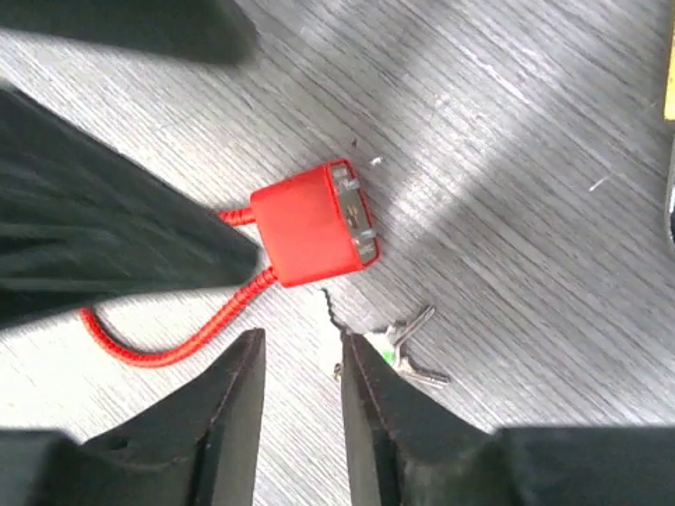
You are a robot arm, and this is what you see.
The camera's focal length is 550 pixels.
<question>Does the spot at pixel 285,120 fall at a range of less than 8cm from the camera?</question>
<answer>no</answer>
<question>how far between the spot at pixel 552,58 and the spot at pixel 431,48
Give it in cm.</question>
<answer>roughly 3.3cm</answer>
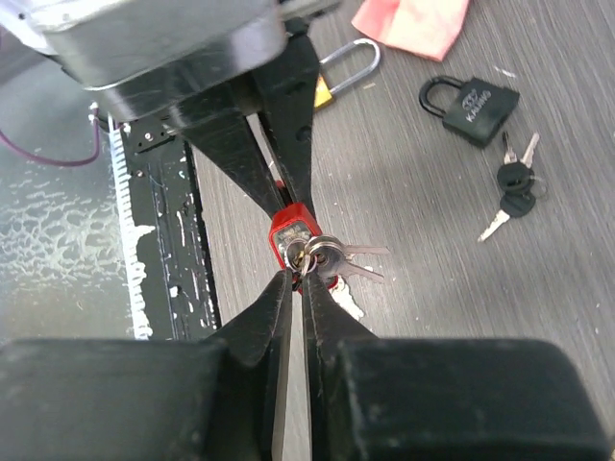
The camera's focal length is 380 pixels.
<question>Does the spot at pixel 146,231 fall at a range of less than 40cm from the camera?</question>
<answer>no</answer>
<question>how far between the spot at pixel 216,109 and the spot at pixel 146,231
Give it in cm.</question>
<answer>roughly 43.8cm</answer>
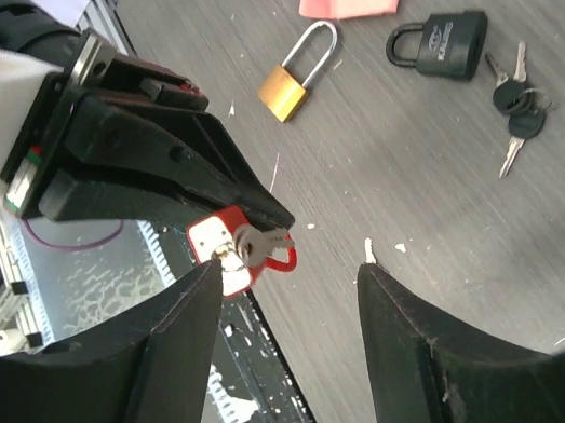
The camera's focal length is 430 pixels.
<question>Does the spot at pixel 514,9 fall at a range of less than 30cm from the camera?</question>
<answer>no</answer>
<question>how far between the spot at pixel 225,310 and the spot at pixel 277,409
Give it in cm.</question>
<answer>roughly 13.7cm</answer>
